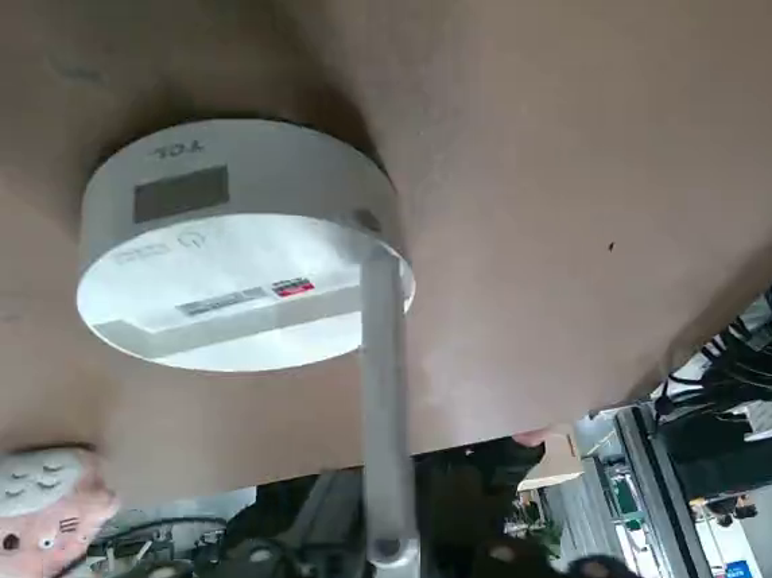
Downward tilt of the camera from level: 30 degrees
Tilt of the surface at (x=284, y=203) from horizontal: 89 degrees
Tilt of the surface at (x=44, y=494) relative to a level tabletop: 89 degrees
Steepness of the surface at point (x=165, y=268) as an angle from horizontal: 3 degrees
